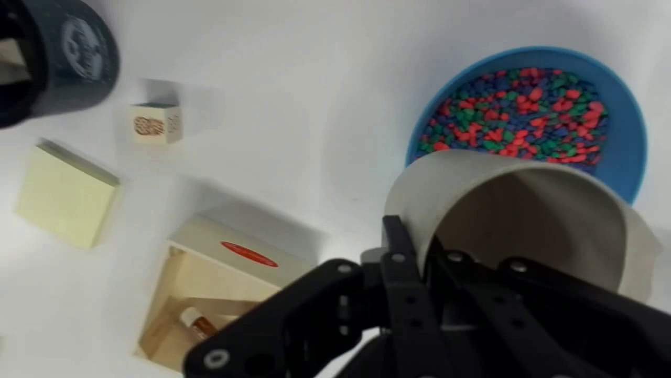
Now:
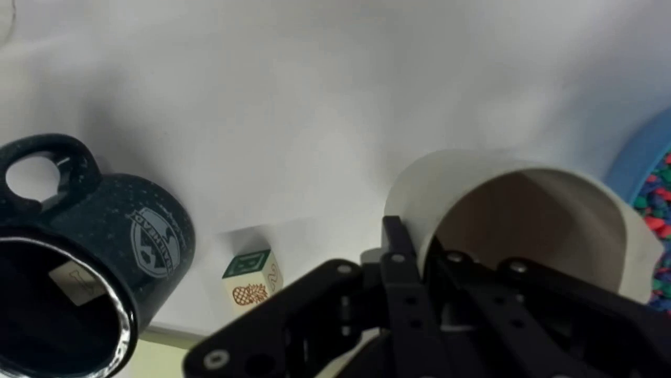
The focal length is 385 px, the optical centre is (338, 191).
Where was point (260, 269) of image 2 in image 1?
[163, 106]
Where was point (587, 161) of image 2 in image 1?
hidden
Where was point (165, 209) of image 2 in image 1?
[101, 33]
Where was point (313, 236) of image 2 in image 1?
[216, 104]
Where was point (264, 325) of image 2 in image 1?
on the gripper
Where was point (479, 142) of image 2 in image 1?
[358, 65]
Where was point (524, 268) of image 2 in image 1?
on the gripper
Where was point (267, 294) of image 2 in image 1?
[163, 129]
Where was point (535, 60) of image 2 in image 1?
[408, 14]
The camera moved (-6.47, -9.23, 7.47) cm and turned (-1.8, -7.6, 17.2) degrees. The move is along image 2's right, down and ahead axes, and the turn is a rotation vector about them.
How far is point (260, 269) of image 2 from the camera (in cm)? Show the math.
In image 1: (163, 106)
Lens distortion: small
Corrected for the turn = (163, 106) rotated by (1.8, 7.6, -17.2) degrees = (202, 144)
Parallax in y = 144 - 269 = -125 px
Pixels from centre = 144 - 191 = -47 px
Depth = (focal length * move down - pixels from centre * move ahead) / parallax = (385 * (-9.23) - (-47) * 7.47) / (-125) = (-3553.55 - (-351.09)) / (-125) = -3202.46 / (-125) = 25.6 cm
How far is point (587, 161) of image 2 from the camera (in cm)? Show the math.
In image 1: hidden, so can't triangulate
Estimated depth ≈ 24.6 cm
